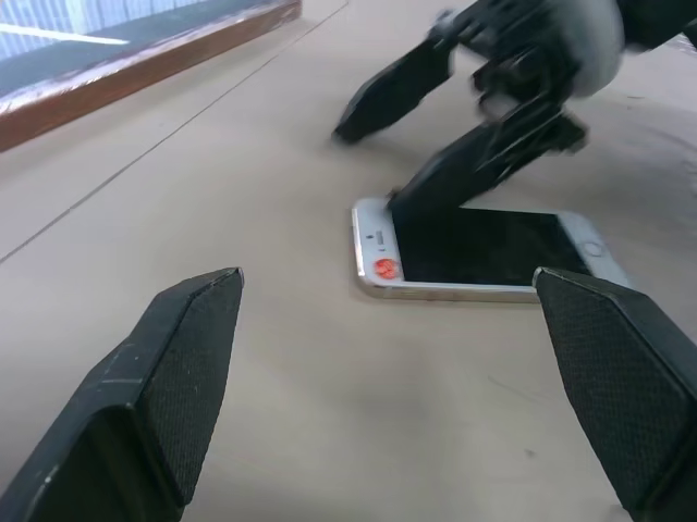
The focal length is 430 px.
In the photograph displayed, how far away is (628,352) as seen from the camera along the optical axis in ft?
0.22

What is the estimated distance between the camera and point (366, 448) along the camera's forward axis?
117 mm

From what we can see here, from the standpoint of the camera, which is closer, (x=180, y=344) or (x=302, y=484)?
(x=180, y=344)

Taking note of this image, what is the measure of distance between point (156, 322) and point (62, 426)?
19 millimetres

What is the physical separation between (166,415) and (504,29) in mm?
179

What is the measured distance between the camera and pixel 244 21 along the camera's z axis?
0.30m

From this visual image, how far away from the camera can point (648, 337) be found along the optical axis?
64 millimetres

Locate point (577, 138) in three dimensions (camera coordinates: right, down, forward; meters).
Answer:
(0.094, -0.051, 0.175)

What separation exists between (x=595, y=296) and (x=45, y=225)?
191 millimetres

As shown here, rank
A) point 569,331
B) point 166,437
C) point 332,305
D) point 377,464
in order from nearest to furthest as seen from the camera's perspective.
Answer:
point 166,437
point 569,331
point 377,464
point 332,305

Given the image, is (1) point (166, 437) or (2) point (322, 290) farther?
(2) point (322, 290)

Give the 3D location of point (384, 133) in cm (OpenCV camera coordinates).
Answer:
(2.0, -7.5, 24.8)

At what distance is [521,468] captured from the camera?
0.12m

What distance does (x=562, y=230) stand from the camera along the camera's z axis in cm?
19.8

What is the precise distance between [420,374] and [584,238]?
0.375 ft

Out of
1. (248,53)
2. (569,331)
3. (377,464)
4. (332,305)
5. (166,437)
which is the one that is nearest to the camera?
(166,437)

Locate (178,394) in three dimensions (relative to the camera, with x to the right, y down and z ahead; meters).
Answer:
(-0.026, 0.020, 0.065)

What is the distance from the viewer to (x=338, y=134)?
0.24 metres

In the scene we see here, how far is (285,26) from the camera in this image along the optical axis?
13.93 inches

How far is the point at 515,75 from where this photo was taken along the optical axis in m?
0.16

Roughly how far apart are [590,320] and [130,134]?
0.23m

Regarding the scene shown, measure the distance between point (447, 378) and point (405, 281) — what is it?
0.131 ft
